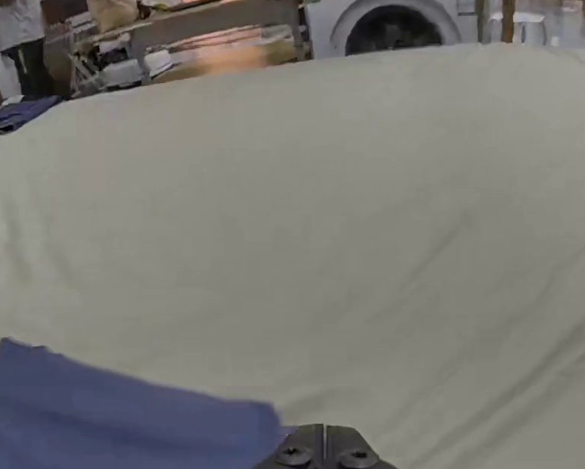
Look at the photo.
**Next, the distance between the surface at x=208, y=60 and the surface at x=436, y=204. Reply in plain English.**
That's roughly 2007 millimeters.

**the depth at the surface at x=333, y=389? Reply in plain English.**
Somewhere near 253 millimeters.

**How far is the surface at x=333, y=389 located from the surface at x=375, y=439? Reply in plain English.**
Roughly 44 millimeters in a straight line.

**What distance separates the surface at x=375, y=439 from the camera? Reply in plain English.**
220 millimeters, roughly.

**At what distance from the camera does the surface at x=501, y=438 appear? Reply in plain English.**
202 millimeters from the camera.

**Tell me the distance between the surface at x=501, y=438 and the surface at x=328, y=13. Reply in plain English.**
Just about 1448 millimeters.

